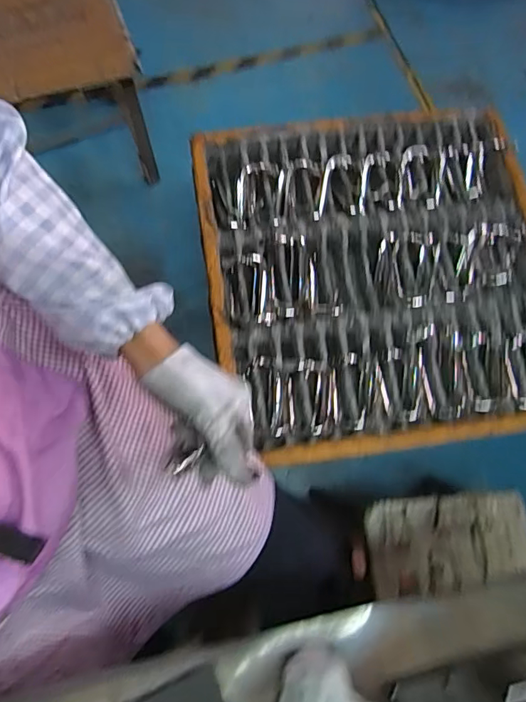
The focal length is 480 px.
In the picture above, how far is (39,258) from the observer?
353 millimetres

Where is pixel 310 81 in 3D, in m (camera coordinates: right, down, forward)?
(0.167, -0.948, 1.625)

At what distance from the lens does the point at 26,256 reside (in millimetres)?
350

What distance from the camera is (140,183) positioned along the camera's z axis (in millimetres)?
1384

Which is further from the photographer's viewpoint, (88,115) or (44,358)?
(88,115)

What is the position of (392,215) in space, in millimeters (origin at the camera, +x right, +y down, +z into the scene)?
(220, -232, 813)

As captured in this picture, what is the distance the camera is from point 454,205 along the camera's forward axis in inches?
32.64

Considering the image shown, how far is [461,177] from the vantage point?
0.84 m

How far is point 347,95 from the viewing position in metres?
1.64

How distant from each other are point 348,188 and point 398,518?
0.56 meters

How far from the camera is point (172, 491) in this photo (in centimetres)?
48.9

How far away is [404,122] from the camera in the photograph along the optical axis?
866 millimetres

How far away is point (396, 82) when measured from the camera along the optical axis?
5.402 ft

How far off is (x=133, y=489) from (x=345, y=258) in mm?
503

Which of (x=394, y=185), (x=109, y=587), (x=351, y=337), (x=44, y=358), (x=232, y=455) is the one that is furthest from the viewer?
(x=394, y=185)

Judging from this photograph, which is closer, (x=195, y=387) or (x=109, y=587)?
(x=195, y=387)

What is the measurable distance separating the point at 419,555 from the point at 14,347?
2.299 feet

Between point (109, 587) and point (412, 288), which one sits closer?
point (109, 587)

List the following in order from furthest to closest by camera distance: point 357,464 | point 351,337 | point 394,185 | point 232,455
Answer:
point 357,464
point 394,185
point 351,337
point 232,455

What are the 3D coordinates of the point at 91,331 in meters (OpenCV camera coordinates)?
(-0.133, -0.016, 0.363)

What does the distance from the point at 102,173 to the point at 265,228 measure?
85.1 cm

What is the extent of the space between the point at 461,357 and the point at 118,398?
524mm

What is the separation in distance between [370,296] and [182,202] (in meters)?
0.80
